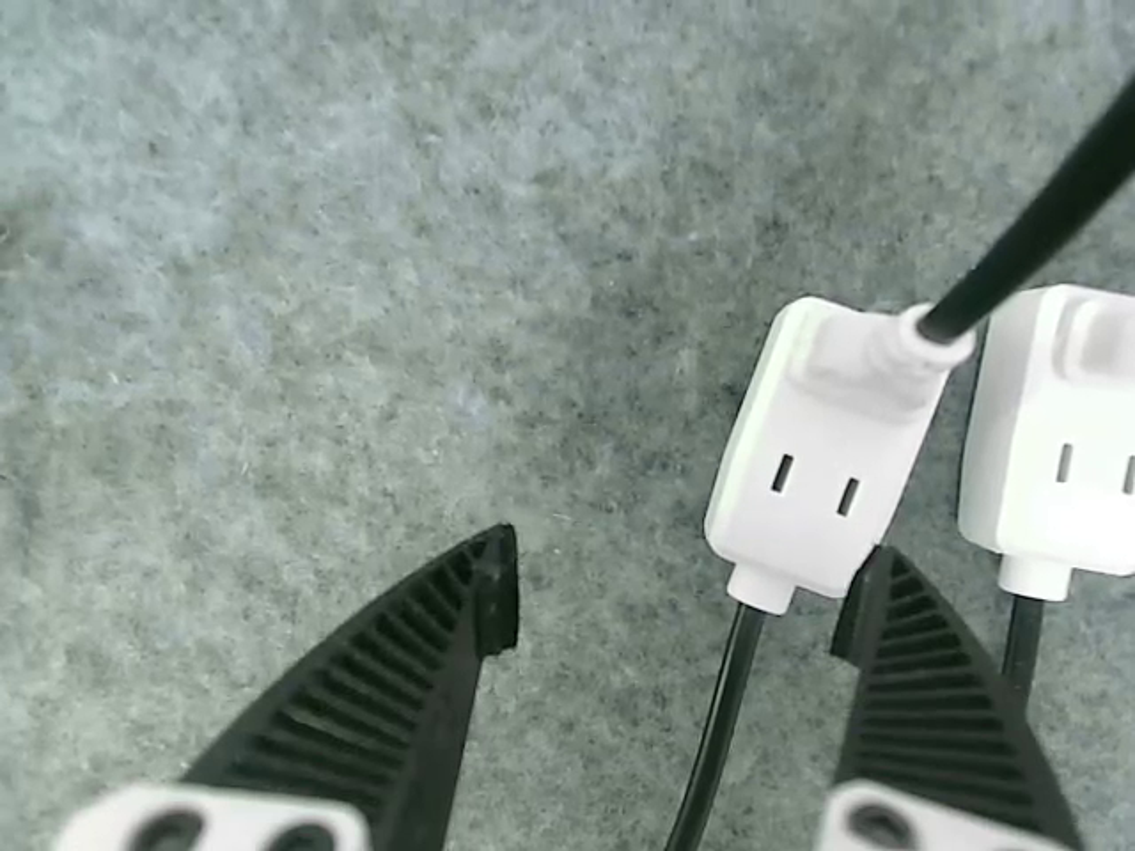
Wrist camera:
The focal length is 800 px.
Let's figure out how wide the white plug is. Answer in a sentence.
I'd say 3.1 centimeters.

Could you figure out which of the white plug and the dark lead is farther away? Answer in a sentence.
The more distant is the white plug.

